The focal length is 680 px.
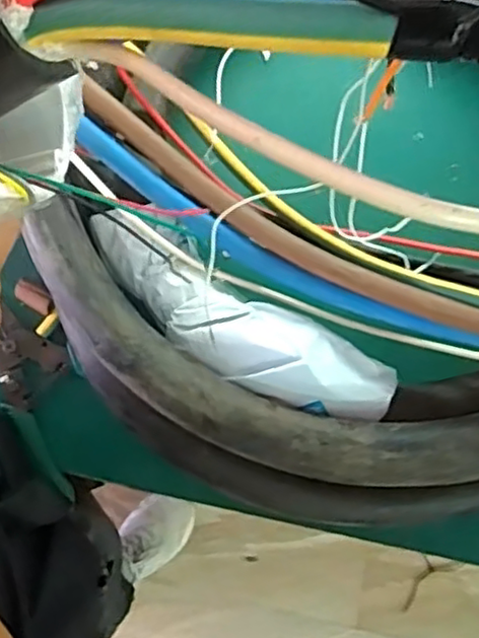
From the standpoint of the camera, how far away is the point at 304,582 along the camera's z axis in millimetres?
1302

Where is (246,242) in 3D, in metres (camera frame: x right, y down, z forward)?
(0.004, -0.050, 0.447)

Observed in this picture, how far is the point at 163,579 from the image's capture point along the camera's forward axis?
51.26 inches

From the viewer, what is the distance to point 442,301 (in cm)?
42.4

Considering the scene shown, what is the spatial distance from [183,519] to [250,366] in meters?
0.921

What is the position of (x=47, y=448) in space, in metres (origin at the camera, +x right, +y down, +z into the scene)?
(-0.141, 0.095, 0.494)

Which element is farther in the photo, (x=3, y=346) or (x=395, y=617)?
(x=395, y=617)

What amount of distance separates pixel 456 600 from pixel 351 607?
201mm

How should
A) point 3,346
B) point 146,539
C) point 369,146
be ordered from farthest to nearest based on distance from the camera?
point 146,539 → point 369,146 → point 3,346

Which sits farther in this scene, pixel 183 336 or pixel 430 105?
pixel 430 105

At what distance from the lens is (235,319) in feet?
1.469

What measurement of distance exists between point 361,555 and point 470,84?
0.966m

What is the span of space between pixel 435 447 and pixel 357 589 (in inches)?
38.52

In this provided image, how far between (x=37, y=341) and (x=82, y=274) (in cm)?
10.3

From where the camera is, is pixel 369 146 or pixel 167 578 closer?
pixel 369 146

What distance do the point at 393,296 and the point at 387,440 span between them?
0.089 m

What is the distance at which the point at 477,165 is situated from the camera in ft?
1.857

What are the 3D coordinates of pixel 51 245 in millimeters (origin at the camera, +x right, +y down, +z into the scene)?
(-122, -47, 433)

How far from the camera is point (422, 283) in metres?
0.430

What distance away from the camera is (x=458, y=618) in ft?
4.321

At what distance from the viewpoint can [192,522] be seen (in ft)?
4.244

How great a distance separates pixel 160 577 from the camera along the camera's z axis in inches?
51.32

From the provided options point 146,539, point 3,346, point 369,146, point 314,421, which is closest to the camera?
point 314,421
